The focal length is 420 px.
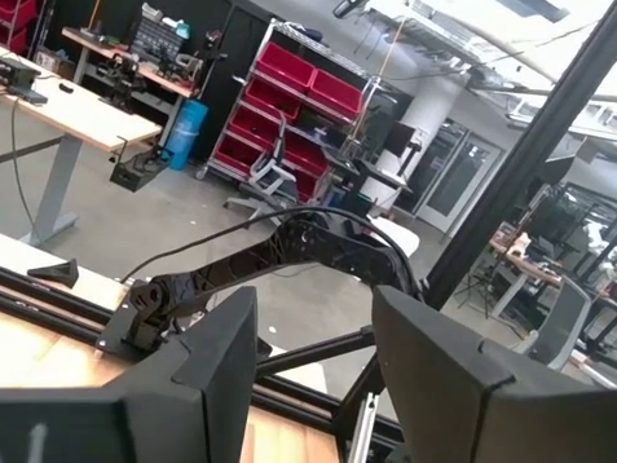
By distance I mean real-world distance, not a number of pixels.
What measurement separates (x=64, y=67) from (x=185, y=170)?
5.232 feet

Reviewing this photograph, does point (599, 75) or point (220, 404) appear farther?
point (599, 75)

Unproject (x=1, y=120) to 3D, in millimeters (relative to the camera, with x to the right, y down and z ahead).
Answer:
(-2279, -824, 2940)

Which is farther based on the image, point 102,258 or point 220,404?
point 102,258

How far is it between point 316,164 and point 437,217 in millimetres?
1986

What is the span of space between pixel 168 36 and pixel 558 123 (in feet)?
15.473

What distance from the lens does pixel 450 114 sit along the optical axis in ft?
17.567

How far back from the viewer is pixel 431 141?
5.249 metres

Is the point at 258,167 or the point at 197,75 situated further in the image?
the point at 197,75

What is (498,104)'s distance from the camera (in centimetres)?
537.6

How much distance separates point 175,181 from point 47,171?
4.552 feet

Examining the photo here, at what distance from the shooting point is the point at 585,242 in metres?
4.972

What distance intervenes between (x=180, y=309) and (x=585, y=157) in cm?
577.0

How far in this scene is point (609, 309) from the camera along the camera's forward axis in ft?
15.085

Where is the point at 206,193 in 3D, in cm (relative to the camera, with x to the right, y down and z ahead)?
(-105.8, -39.3, 425.3)

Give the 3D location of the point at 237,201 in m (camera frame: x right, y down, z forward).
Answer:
(-0.716, -0.303, 4.139)

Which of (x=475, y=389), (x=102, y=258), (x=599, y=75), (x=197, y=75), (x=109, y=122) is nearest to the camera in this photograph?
(x=475, y=389)

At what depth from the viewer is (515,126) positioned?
5.407m

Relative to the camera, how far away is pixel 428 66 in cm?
518.3

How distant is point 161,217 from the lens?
10.604 feet

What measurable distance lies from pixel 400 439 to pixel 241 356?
804 millimetres

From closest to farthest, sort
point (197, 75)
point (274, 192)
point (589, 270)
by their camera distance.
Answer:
point (274, 192) → point (197, 75) → point (589, 270)

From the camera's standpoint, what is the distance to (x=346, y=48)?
5.009 metres
